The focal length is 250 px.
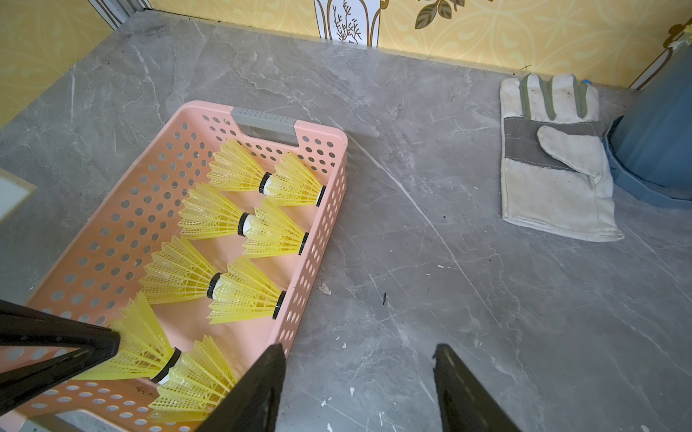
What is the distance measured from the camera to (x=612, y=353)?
0.231 m

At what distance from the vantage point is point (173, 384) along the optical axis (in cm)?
20.5

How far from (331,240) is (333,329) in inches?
3.67

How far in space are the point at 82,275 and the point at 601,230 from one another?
0.534 metres

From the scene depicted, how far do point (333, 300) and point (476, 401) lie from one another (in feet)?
0.704

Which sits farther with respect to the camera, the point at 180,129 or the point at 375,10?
the point at 375,10

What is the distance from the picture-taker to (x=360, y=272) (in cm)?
28.1

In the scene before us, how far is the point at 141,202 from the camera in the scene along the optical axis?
0.269 metres

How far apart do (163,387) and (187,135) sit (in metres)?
0.250

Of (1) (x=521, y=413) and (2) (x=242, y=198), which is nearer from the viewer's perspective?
(1) (x=521, y=413)

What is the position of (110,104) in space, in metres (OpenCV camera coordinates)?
(-0.409, -0.180, 0.443)

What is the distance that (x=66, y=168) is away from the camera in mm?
386

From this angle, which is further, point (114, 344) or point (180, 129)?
point (180, 129)

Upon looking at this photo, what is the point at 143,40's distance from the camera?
524 millimetres

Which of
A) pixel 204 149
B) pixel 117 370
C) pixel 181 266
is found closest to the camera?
pixel 117 370

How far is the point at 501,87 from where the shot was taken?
386 millimetres

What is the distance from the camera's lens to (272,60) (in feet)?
1.536

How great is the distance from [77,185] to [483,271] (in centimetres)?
56.2

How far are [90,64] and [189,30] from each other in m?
0.195

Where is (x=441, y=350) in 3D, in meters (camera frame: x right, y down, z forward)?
(0.035, 0.046, 0.088)

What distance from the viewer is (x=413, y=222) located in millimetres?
304

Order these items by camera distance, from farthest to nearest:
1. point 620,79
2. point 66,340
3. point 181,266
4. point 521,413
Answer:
point 620,79, point 181,266, point 521,413, point 66,340

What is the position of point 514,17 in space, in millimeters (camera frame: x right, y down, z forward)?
(263, -289, 375)
